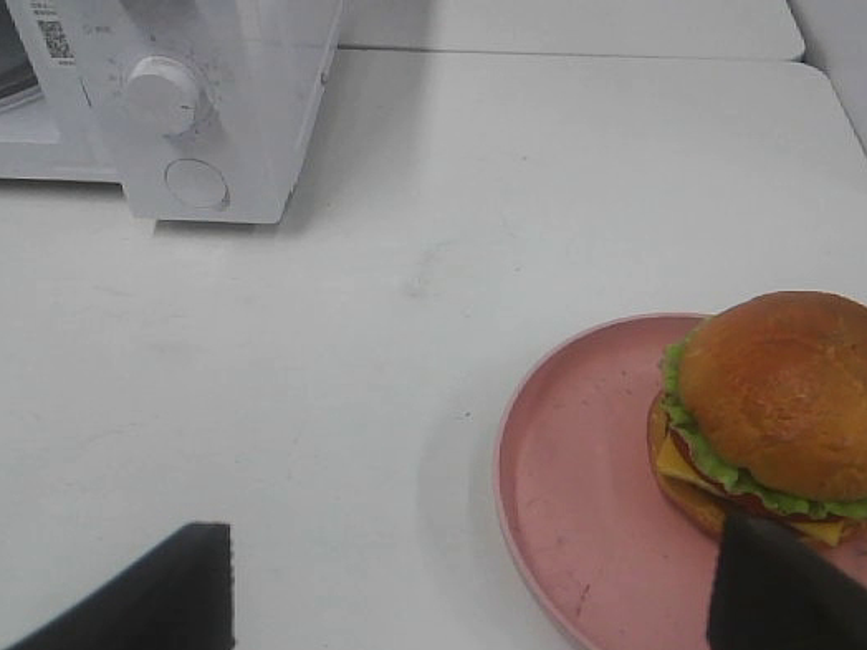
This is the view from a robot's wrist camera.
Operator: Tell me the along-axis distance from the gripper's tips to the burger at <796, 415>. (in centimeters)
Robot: 18.7 centimeters
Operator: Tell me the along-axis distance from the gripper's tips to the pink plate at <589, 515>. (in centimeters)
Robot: 23.9 centimeters
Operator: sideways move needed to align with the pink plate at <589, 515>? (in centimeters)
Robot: Right 6.0 centimeters
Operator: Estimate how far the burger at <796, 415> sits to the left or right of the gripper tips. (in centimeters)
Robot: Right 12.8 centimeters
